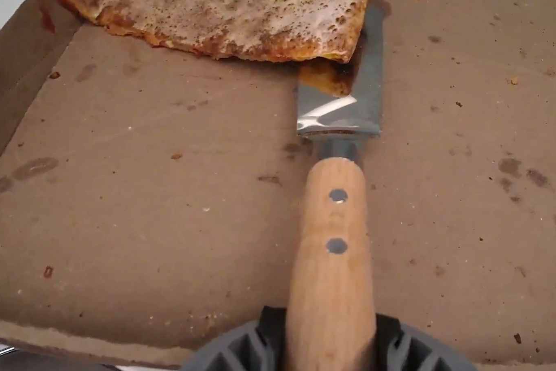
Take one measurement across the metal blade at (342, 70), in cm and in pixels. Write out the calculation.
Physical size ≈ 4.6 cm
Edge pixels: (299, 69), (382, 71)
Size in the image = sqrt((382 - 299)^2 + (71 - 69)^2) = 83 px
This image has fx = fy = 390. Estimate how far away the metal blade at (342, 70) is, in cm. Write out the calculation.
Distance from the camera = focal length * physical size / size in the image = 390 * 4.6 / 83 = 21.6 cm
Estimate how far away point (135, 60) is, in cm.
23.3
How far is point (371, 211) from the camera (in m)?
0.200
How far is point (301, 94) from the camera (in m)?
0.208
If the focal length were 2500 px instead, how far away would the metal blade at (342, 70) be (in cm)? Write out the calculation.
Distance from the camera = focal length * physical size / size in the image = 2500 * 4.6 / 83 = 138.6 cm
